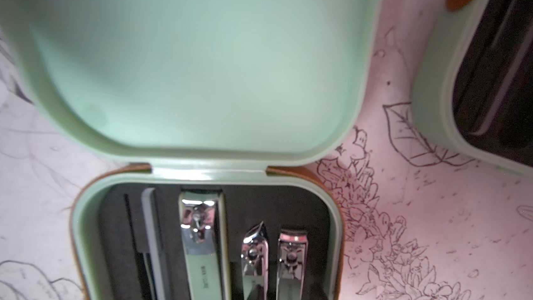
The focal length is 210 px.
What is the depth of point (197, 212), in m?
0.088
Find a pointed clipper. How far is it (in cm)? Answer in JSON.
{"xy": [254, 250], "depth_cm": 9.7}
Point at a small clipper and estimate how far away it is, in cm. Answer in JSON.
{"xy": [290, 279], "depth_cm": 10.3}
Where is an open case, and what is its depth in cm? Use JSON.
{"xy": [198, 73], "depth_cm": 7.7}
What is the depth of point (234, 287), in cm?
10.5
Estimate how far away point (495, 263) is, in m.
0.129
